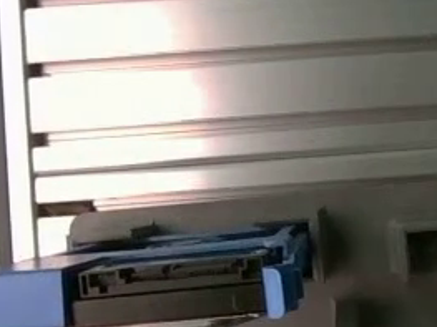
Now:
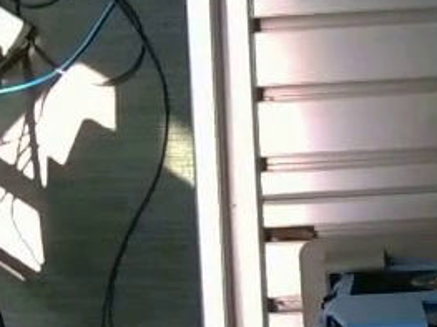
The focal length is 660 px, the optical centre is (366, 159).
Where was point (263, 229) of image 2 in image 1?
[36, 205]
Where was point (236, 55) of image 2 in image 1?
[7, 31]
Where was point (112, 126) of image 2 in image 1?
hidden
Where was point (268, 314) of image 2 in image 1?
hidden
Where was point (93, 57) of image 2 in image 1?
out of view
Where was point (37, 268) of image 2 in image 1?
out of view
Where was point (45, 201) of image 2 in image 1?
out of view
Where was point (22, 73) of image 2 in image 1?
out of view
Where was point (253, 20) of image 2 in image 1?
out of view
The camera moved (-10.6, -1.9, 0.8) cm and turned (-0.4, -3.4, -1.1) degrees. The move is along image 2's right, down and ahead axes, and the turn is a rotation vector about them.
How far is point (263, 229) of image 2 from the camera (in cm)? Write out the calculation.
In image 1: (36, 205)
Lens distortion: small
Corrected for the turn = (36, 205) rotated by (0.4, 3.4, 1.1) degrees = (83, 193)
Disparity in x = 83 - 263 = -180 px
Pixels from centre = 83 - 366 = -283 px
Depth = (focal length * move right - pixels from centre * move ahead) / disparity = (660 * (-10.6) - (-283) * 0.8) / (-180) = (-6996 - (-226.4)) / (-180) = -6769.6 / (-180) = 37.6 cm
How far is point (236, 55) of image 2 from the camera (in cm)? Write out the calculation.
In image 1: (7, 31)
Lens distortion: too large to triangulate
Depth by eye ~ 37.2 cm
